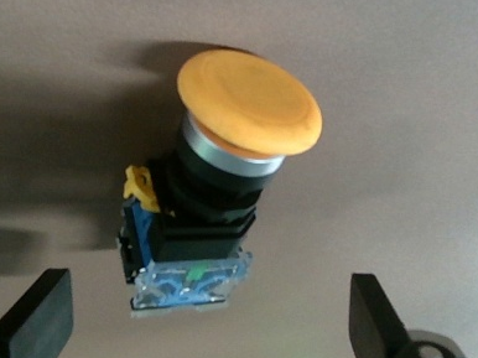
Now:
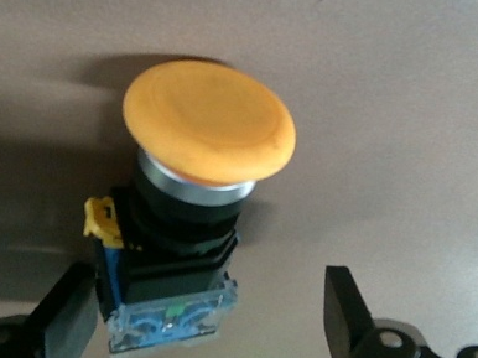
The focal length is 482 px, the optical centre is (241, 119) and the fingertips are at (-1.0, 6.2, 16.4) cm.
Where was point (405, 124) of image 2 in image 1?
[425, 106]
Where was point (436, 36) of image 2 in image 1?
[454, 25]
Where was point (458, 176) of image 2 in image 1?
out of view
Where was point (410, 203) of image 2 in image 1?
[430, 181]
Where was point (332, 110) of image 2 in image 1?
[357, 94]
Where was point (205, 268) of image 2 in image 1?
[229, 236]
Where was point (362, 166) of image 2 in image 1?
[384, 146]
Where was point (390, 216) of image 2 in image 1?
[411, 193]
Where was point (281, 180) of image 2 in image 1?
[309, 157]
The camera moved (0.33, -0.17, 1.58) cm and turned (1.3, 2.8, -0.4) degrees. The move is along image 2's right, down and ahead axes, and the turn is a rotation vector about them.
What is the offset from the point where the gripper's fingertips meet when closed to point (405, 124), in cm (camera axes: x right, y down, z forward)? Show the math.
In image 1: (425, 106)
Lens distortion: small
Corrected for the turn = (425, 106) rotated by (-1.3, -2.8, 0.4) degrees = (398, 118)
Shift in x = 398 − 405 = -7 px, too small to triangulate
Depth ≈ 16.6 cm
Right of the camera = (x − centre x) × depth ÷ focal length = (405 − 241) × 16.6 ÷ 482 = 5.6 cm
Down from the camera = (y − centre y) × depth ÷ focal length = (124 − 119) × 16.6 ÷ 482 = 0.2 cm
Offset = (right, down, depth) − fingertips = (5.6, 0.2, 16.6) − (-1.0, 6.2, 16.4) = (6.6, -6.0, 0.2) cm
Would the fingertips close on that exact spot? no
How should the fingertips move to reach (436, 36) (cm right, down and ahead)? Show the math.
In image 1: (454, 25)
Lens distortion: small, but the parallax is too slight for a reliable depth
Depth ≈ 14.6 cm
Right of the camera = (x − centre x) × depth ÷ focal length = (436 − 241) × 14.6 ÷ 482 = 5.9 cm
Down from the camera = (y − centre y) × depth ÷ focal length = (36 − 119) × 14.6 ÷ 482 = -2.5 cm
Offset = (right, down, depth) − fingertips = (5.9, -2.5, 14.6) − (-1.0, 6.2, 16.4) = (6.9, -8.7, -1.8) cm
Would the fingertips close on that exact spot? no
